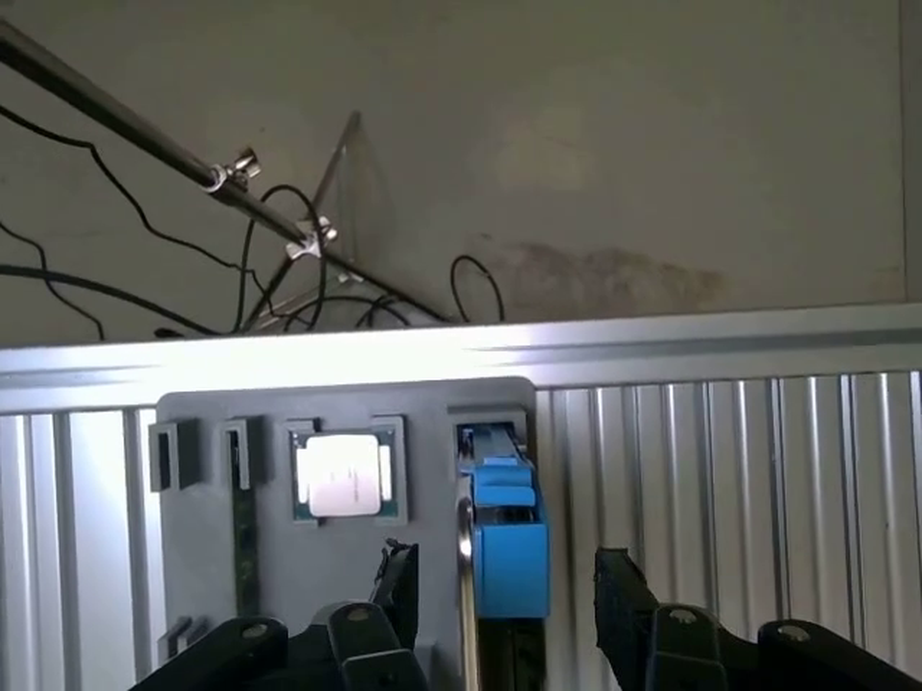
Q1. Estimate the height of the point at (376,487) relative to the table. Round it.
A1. Its height is 0.02 m.

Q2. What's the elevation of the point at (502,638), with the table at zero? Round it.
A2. Its height is 0.16 m.

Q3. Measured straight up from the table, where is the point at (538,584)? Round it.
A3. Its height is 0.16 m.

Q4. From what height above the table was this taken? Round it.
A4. It's 0.32 m up.

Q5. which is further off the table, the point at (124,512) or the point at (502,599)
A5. The point at (502,599) is higher.

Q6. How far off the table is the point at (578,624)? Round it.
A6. It's 0.00 m up.

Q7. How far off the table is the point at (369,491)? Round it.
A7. Its height is 0.02 m.

